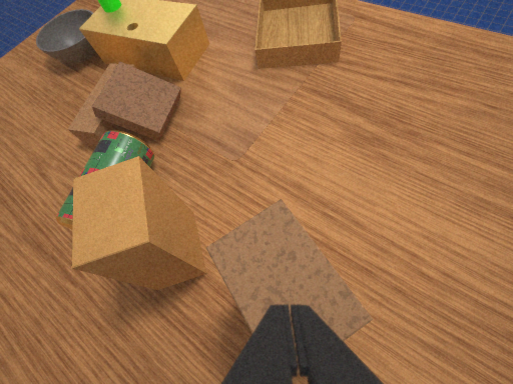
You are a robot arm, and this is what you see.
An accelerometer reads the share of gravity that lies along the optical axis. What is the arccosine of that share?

27 deg.

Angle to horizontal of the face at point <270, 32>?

0 deg.

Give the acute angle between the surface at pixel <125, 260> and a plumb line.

0 deg.

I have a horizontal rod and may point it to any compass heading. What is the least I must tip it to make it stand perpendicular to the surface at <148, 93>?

62 deg.

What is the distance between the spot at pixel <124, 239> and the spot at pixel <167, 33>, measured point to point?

0.335 m.

